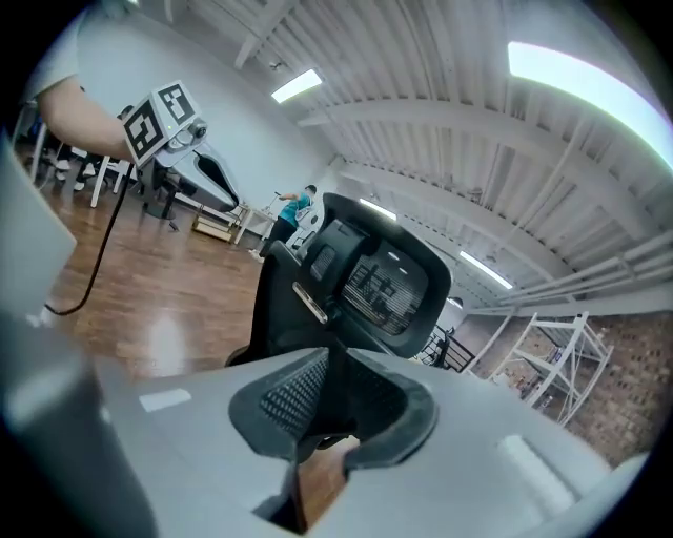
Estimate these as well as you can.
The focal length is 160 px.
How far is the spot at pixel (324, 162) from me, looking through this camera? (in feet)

about 11.6 ft

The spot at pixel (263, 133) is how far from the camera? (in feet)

about 7.8 ft

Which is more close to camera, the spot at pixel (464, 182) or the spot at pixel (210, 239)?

the spot at pixel (464, 182)

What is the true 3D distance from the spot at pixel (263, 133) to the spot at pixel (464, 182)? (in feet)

about 12.0 ft

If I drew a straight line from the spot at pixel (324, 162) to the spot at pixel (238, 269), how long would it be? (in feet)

about 10.6 ft

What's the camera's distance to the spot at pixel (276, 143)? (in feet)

about 8.7 ft

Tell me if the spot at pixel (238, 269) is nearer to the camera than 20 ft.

yep

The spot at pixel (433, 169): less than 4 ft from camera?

nope

